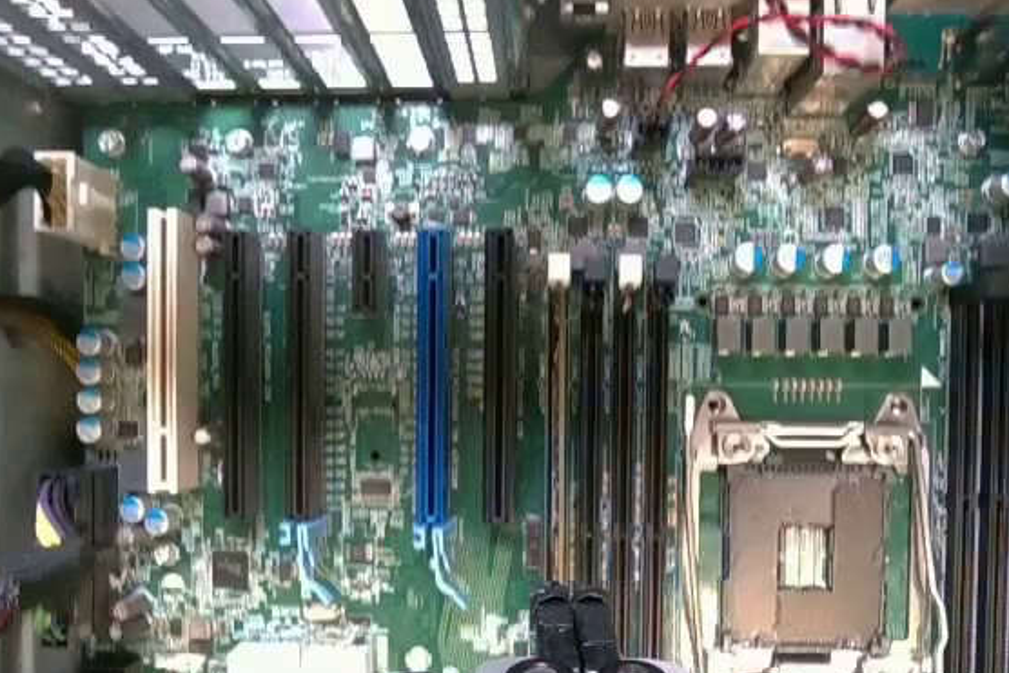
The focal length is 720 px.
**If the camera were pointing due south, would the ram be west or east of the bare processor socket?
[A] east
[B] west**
[A] east

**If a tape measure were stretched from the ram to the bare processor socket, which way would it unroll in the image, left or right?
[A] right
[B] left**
[A] right

